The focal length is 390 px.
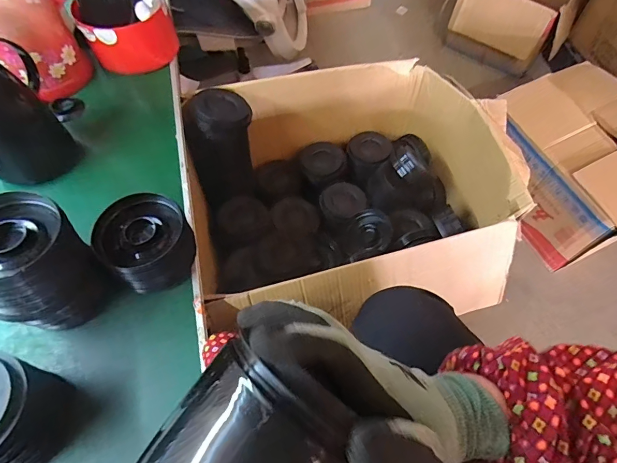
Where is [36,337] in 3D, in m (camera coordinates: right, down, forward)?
(-0.378, 0.149, 0.572)

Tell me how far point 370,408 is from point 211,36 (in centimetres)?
140.4

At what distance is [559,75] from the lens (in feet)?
4.151

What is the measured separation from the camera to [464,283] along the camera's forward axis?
2.431ft

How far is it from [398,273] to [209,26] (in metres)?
1.107

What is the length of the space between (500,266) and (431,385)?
568 mm

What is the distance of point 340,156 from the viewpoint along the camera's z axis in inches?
40.16

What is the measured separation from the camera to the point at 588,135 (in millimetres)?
1283

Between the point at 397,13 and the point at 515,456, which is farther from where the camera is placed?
the point at 397,13

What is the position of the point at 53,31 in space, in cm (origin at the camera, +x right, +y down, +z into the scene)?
(-45.9, -36.1, 73.9)

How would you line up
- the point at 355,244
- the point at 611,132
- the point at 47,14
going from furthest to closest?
1. the point at 611,132
2. the point at 355,244
3. the point at 47,14

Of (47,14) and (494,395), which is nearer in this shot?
(494,395)

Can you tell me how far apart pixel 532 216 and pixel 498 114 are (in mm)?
587

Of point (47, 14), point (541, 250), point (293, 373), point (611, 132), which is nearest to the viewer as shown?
point (293, 373)

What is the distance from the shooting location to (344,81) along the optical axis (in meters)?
0.975

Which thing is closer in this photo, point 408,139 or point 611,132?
point 408,139

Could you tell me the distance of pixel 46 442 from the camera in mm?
485

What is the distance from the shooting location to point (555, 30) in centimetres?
169.7

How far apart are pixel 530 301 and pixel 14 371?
58.06 inches

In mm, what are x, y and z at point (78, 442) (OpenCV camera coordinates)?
(-284, 264, 507)

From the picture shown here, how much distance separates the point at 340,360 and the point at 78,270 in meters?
0.444

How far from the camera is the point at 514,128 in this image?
4.237 feet

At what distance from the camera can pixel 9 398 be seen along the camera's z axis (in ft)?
1.432
